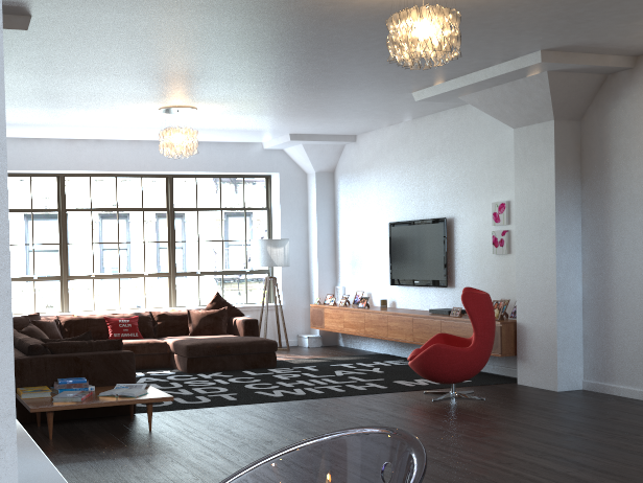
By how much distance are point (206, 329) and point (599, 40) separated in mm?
6115

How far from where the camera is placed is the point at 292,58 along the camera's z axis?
784 cm

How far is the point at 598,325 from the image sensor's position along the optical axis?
883 centimetres

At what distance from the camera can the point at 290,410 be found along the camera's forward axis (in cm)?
799

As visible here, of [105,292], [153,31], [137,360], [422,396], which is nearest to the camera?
[153,31]

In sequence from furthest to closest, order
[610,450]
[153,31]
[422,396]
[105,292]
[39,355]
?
1. [105,292]
2. [422,396]
3. [39,355]
4. [153,31]
5. [610,450]

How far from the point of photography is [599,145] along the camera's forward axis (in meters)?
8.81

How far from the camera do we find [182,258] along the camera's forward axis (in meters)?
13.4

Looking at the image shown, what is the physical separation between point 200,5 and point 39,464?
14.7 feet

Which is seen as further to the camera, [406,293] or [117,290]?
[117,290]

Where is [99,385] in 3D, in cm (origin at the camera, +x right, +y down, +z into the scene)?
(-188, 122, 769)

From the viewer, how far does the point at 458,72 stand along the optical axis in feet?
28.8

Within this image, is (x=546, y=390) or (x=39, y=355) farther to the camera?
(x=546, y=390)

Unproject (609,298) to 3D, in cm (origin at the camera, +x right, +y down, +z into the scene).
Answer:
(262, 53, 870)

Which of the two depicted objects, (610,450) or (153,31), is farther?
(153,31)

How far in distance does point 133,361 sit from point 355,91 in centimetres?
365

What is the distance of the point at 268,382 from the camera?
9.75 meters

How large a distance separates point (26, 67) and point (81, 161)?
4.75 m

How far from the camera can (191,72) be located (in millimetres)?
8269

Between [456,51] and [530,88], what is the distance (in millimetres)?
3264

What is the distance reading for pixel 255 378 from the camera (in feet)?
32.9

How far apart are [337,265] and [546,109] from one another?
17.6 ft

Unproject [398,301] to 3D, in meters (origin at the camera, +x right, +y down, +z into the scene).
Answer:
(0.99, 0.78, 12.11)
